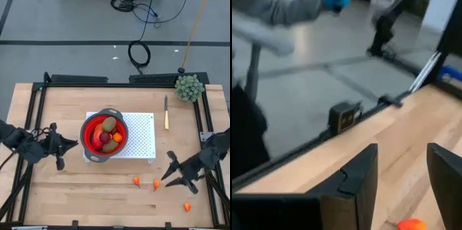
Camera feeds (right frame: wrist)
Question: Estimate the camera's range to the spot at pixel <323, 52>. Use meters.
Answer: approximately 3.08 metres

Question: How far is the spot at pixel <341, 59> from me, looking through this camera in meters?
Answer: approximately 2.97 metres

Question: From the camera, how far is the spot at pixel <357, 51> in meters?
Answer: approximately 3.40 metres

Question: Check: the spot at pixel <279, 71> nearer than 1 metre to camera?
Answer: no

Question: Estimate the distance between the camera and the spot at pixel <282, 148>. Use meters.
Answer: approximately 1.47 metres

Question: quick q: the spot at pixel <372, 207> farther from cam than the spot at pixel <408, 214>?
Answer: no

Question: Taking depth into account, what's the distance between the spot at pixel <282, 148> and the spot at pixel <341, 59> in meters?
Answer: approximately 1.84 metres

